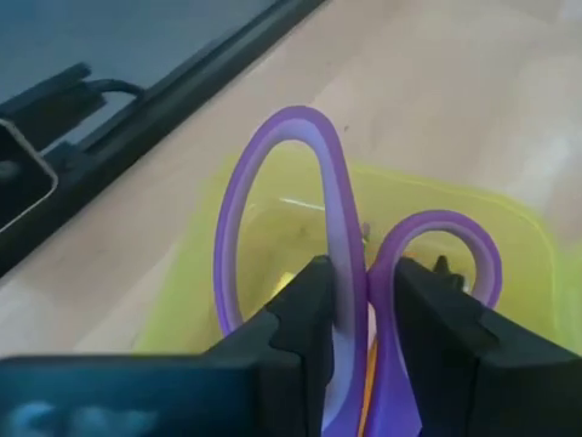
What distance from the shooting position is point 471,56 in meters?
0.255

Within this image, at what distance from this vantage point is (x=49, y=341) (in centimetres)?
15.9

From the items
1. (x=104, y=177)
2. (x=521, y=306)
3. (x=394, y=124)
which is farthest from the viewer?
(x=394, y=124)

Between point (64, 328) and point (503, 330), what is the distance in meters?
0.161

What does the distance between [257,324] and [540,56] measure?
11.52 inches

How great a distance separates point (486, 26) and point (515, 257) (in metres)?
0.194

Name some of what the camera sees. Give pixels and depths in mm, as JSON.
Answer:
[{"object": "purple-handled scissors", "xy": [289, 182], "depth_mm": 188}]

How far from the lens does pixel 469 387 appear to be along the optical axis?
6.1cm

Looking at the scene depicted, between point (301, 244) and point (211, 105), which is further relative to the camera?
point (211, 105)

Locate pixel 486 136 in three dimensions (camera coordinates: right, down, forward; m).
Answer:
(0.114, -0.048, 0.219)

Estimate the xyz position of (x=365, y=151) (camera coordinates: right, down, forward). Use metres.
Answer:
(0.040, -0.036, 0.208)

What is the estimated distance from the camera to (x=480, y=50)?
0.849 ft

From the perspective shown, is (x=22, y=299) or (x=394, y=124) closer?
(x=22, y=299)

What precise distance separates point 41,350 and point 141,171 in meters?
0.088

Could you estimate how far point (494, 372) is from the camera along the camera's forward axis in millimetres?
54

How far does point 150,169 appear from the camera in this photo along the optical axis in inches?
7.95

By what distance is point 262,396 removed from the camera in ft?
0.138

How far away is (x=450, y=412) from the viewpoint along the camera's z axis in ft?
0.224
